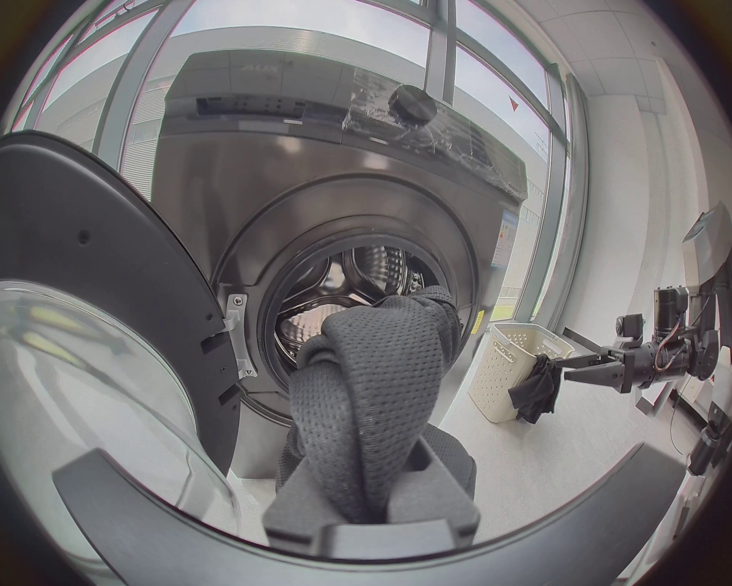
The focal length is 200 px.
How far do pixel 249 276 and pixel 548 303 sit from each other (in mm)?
2307

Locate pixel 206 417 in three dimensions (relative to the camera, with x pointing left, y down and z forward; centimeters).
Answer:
(17.5, 13.8, 15.8)

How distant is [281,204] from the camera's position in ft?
0.65

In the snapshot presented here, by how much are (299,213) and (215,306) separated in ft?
0.44

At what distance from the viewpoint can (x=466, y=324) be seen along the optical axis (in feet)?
1.24

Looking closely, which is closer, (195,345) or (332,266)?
(195,345)

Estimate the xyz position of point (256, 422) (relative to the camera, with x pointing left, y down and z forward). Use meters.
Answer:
(0.193, 0.232, 0.285)

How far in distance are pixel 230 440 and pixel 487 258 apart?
1.637ft

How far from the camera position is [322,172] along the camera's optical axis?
0.20 metres

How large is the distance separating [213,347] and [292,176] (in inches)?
7.82

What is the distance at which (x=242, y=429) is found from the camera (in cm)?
27.9

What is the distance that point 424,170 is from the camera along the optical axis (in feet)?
0.76

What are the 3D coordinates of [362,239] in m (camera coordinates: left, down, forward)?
(0.004, -0.067, 0.243)

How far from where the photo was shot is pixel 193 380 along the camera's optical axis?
0.476 feet

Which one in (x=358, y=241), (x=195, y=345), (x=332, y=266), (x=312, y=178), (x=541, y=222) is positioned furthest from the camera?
(x=541, y=222)

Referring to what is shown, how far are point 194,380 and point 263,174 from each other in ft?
0.73

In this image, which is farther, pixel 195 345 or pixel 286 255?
pixel 286 255

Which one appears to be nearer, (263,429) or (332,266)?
(263,429)

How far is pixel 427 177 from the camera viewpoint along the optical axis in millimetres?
236

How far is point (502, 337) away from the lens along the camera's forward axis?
63.8cm

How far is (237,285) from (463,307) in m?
0.38

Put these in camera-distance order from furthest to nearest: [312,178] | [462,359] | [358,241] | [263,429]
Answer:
[462,359]
[263,429]
[358,241]
[312,178]

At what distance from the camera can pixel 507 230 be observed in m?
0.33
